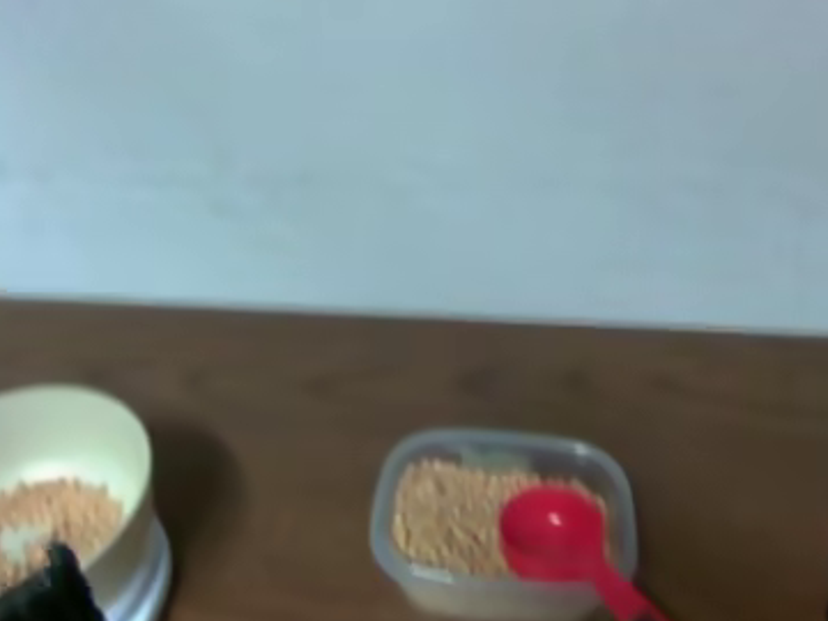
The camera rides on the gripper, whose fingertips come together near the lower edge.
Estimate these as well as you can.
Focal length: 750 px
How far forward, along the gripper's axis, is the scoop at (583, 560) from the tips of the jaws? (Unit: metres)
About 0.267 metres.
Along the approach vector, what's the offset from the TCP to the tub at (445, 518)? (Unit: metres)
About 0.315 metres.
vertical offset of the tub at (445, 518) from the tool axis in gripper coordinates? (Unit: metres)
Down: 0.235 metres.
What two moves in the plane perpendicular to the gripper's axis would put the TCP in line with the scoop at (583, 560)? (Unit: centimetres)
Right: 8.0 centimetres, down: 22.7 centimetres.
